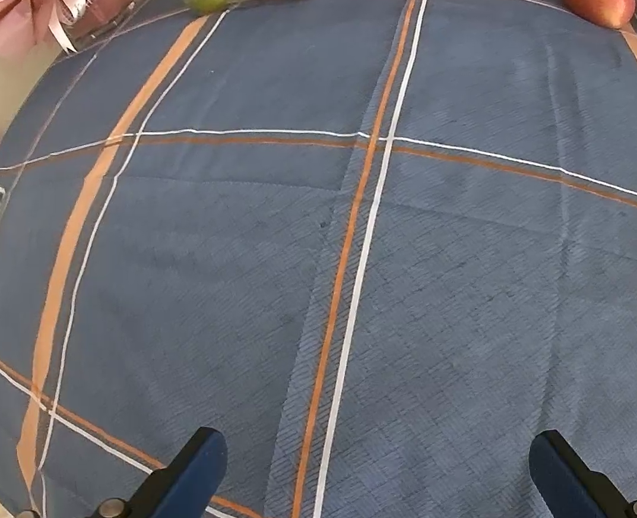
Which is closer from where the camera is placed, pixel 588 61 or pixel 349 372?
pixel 349 372

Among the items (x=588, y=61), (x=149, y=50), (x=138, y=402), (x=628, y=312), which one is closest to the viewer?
(x=628, y=312)

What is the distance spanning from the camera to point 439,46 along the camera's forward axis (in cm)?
22.9

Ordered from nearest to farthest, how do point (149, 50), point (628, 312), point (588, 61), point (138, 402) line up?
point (628, 312) < point (138, 402) < point (588, 61) < point (149, 50)

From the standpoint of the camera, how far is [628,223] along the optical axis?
15.3 cm

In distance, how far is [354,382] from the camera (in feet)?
0.517

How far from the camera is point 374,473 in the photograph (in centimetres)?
14.0

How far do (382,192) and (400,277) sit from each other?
0.049 meters

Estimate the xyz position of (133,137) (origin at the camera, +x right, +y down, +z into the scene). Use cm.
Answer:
(-15.5, -10.6, 26.6)

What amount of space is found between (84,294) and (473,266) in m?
0.248

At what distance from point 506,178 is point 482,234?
0.040 metres

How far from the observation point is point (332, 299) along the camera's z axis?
17.5 cm

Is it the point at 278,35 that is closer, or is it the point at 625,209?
the point at 625,209

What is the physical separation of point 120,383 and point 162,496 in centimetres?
14.7

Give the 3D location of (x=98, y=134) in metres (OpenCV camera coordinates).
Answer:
(-0.210, -0.125, 0.289)

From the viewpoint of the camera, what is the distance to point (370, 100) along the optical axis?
21.9 centimetres

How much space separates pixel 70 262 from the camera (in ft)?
0.772

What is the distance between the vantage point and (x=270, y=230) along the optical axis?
198mm

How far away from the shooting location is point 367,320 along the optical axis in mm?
167

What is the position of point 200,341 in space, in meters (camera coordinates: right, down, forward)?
(-0.063, 0.041, 0.184)

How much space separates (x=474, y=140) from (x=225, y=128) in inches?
6.38

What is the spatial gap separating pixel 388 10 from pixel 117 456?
1.245 ft
